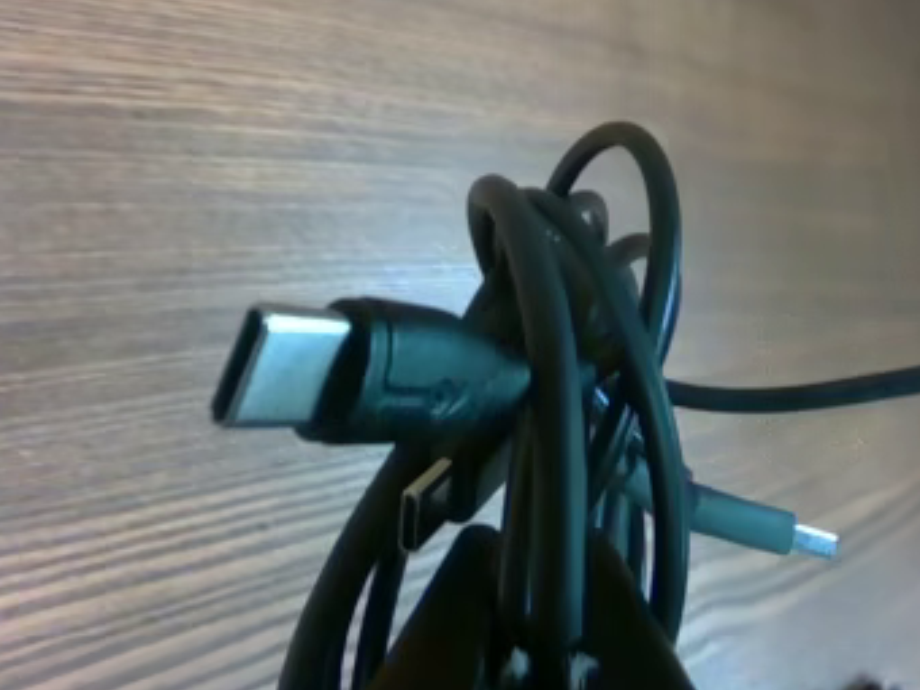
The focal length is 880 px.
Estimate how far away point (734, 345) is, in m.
0.497
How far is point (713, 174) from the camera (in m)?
0.501
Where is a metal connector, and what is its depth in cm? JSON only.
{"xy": [288, 347], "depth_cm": 8.3}
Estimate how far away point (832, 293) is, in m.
0.584
